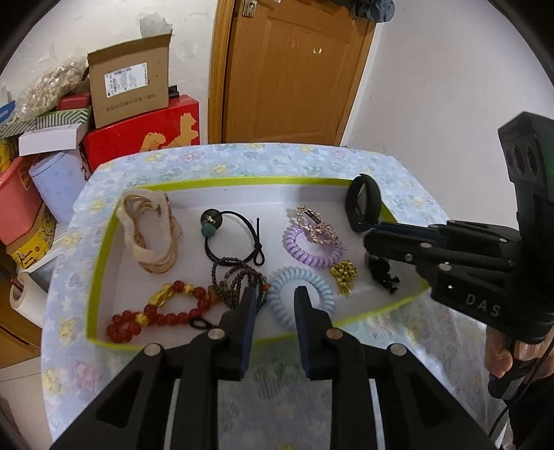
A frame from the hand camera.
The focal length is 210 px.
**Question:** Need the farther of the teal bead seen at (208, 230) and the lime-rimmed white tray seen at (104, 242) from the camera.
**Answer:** It's the teal bead.

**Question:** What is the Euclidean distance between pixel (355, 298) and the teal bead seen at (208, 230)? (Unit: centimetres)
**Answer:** Roughly 14.2 cm in a straight line.

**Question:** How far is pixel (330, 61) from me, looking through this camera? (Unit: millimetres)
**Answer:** Close to 785 mm.

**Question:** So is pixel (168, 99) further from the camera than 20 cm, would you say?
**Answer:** yes

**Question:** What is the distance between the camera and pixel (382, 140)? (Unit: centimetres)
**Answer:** It's roughly 113.2 cm from the lens.

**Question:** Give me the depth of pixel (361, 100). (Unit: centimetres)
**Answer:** Around 110.9 cm.

